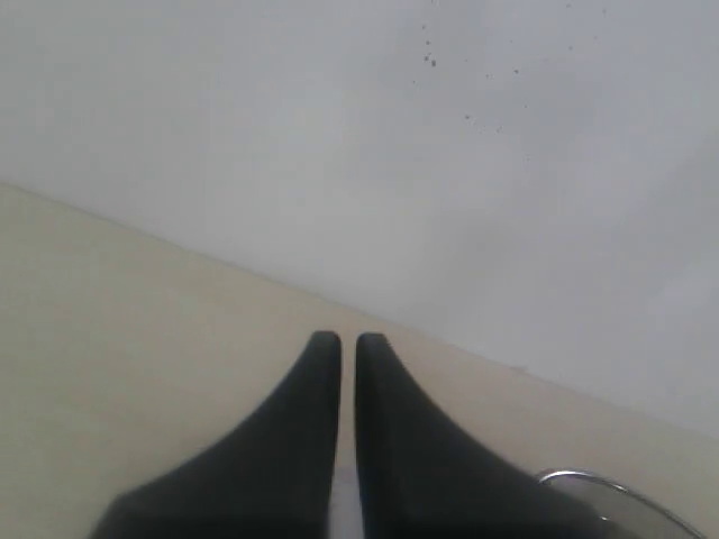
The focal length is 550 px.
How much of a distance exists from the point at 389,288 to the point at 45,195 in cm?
43.3

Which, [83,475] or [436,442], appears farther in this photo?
[83,475]

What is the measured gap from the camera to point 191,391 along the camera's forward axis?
1.507 feet

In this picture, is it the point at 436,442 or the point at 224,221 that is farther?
the point at 224,221

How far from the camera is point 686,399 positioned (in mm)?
789

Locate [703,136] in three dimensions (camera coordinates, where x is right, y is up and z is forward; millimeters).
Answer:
(398, 124, 642)

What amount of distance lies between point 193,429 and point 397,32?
44.3 centimetres

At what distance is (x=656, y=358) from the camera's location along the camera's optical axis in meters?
0.761

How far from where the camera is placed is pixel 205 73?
2.013ft

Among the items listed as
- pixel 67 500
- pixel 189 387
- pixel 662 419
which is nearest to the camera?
pixel 67 500

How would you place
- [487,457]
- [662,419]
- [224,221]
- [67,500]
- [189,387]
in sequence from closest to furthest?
[487,457] → [67,500] → [189,387] → [224,221] → [662,419]

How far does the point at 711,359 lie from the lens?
76.3cm

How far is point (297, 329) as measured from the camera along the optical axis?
2.057ft

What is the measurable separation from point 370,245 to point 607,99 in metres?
0.319

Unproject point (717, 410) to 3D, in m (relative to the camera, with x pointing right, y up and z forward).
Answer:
(0.513, -0.237, 0.797)

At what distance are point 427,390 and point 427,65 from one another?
361 mm

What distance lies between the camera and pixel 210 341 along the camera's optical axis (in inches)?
21.08

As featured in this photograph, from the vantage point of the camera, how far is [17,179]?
0.662 meters

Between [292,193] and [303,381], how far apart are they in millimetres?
586

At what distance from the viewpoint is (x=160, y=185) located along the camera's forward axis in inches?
26.13

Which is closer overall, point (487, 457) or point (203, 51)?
point (487, 457)

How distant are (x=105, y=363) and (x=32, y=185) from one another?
0.329m

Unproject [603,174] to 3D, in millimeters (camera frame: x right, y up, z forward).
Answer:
(292, 83, 661)
